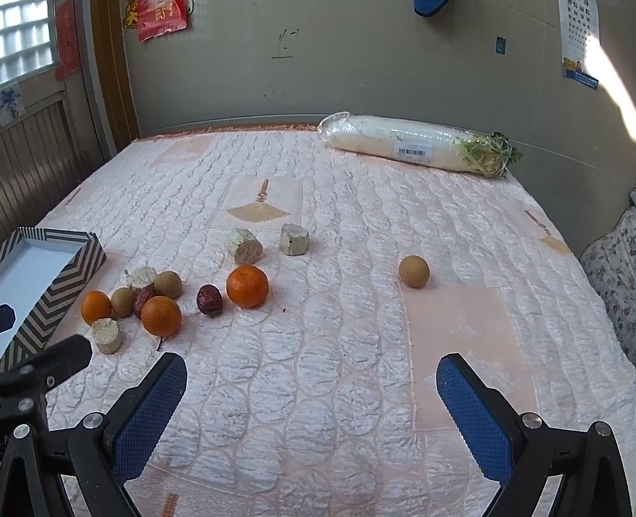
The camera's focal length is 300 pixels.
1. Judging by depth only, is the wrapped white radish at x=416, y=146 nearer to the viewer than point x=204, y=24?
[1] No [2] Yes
2
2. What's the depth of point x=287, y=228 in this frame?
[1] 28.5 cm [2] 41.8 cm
1
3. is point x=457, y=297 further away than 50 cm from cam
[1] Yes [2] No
2
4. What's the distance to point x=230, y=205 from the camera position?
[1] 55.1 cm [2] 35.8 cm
2
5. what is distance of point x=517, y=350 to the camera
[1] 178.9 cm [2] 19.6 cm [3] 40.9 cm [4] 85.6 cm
2
